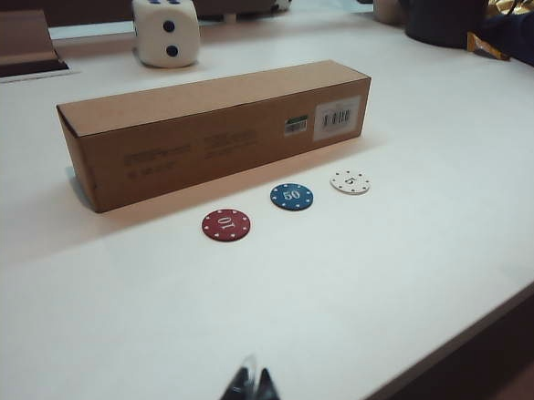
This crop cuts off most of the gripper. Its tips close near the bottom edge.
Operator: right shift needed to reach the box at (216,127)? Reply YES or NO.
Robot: NO
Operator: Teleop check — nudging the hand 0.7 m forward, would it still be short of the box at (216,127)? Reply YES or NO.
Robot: NO
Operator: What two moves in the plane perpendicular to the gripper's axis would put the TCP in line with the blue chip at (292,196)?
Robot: 0.007 m to the right and 0.082 m down
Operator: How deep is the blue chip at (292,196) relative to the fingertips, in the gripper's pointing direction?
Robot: roughly 0.271 m
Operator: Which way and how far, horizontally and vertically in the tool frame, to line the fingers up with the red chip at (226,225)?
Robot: 0.046 m to the left and 0.086 m down
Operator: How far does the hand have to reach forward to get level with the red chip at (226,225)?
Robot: roughly 0.223 m
